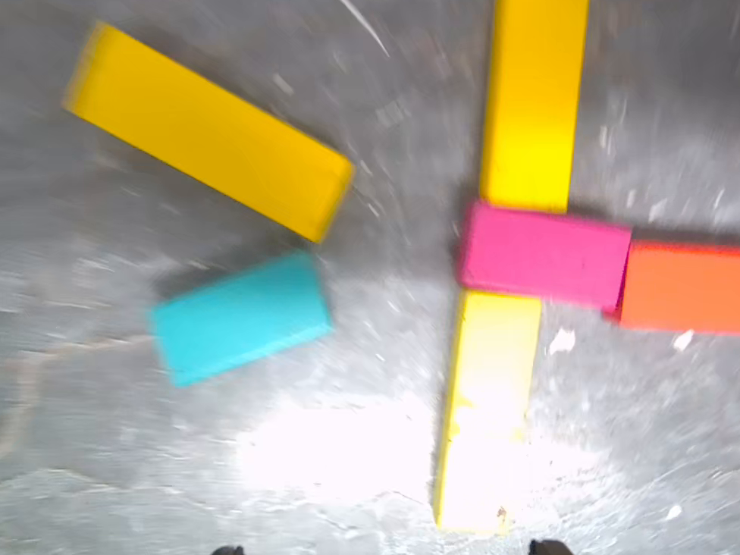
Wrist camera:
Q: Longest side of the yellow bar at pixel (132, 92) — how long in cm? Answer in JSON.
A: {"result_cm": 9.6}
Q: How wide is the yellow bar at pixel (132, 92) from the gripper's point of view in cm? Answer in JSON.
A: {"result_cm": 3.0}
